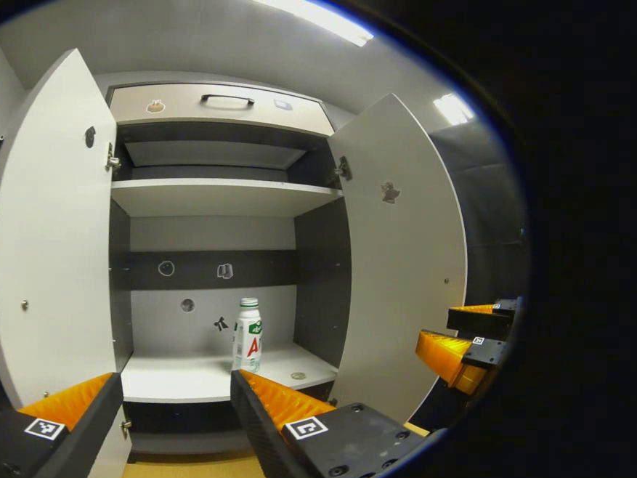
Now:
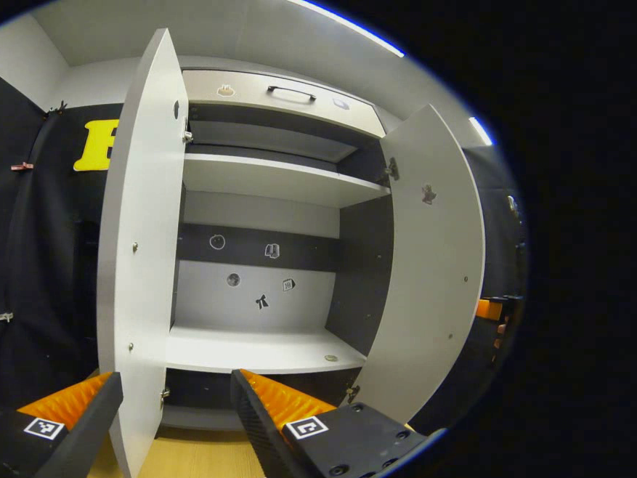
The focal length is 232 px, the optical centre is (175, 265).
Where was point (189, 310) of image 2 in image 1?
[145, 340]
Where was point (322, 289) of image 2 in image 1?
[284, 304]
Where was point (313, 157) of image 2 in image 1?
[260, 167]
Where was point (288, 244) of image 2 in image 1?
[242, 262]
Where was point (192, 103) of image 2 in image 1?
[120, 125]
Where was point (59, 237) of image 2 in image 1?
hidden
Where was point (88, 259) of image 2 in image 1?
hidden
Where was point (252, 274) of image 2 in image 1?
[207, 298]
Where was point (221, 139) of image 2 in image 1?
[163, 159]
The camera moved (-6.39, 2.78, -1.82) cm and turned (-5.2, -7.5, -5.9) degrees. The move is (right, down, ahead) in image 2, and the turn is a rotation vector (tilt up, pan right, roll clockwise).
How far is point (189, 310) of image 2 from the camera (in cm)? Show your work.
In image 1: (145, 340)
Lens distortion: too large to triangulate
Depth by eye ≈ 71.0 cm
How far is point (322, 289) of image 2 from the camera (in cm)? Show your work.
In image 1: (284, 304)
Lens distortion: too large to triangulate
Depth by eye ≈ 65.6 cm
